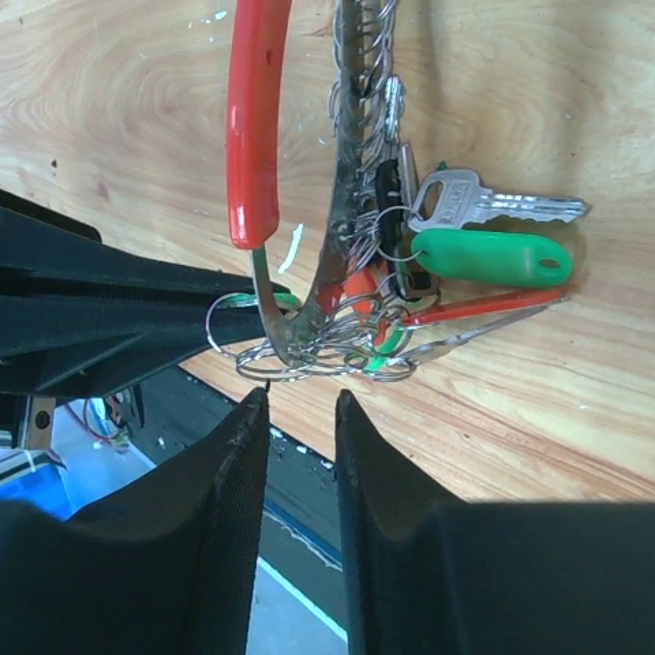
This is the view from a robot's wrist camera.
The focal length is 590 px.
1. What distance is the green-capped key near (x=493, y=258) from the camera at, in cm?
17.5
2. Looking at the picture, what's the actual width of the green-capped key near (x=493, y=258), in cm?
1.6
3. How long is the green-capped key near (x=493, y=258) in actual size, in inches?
1.8
